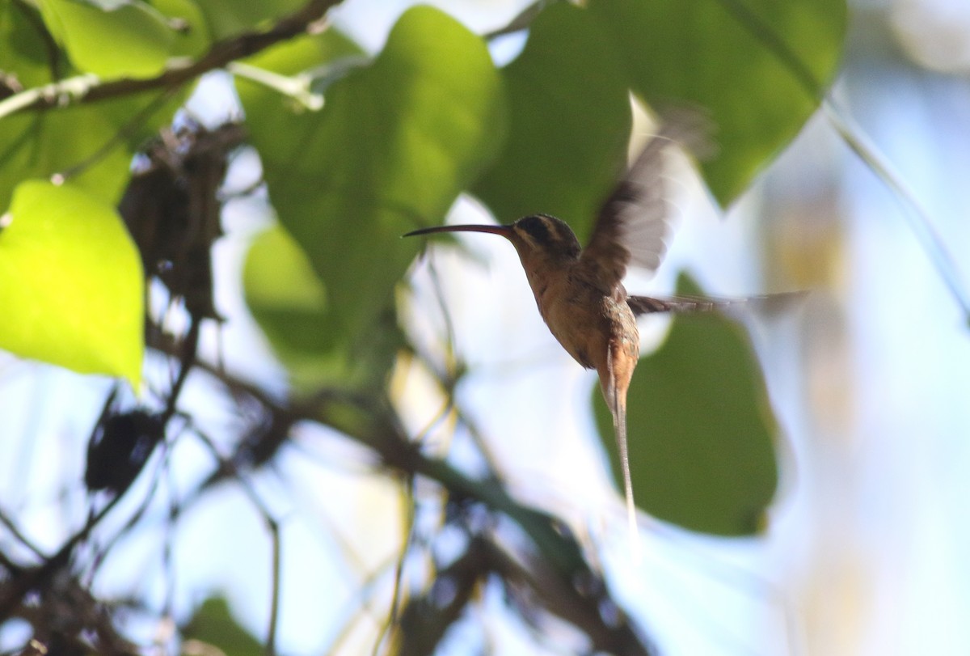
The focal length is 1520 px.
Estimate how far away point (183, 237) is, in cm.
52.7
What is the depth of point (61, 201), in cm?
42.4
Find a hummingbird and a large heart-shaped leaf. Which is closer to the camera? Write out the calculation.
Hummingbird: at (598, 278), depth ≈ 44.7 cm
Large heart-shaped leaf: at (380, 155), depth ≈ 50.2 cm
Compare the depths: 44.7 < 50.2
Closer: hummingbird
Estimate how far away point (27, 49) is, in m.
0.49
